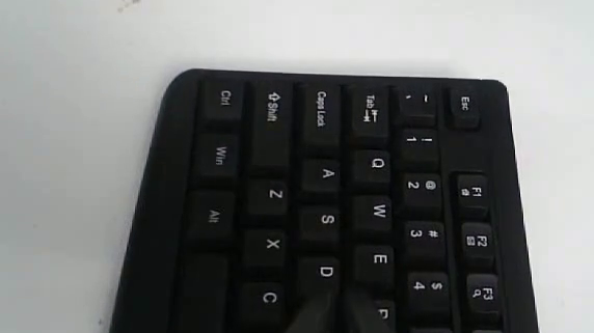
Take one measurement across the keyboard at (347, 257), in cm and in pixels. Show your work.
Actual size ≈ 14.3 cm
Edges: (122, 276), (524, 243)
Size in the image = √((524 − 122)² + (276 − 243)²) = 403 px
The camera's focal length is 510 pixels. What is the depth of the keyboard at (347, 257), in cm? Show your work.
Depth = focal length × actual size / size in the image = 510 × 14.3 / 403 = 18.1 cm
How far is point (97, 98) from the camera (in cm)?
21.5
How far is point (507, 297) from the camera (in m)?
0.18
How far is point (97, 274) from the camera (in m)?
0.19
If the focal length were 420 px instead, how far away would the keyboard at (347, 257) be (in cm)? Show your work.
Depth = focal length × actual size / size in the image = 420 × 14.3 / 403 = 14.9 cm
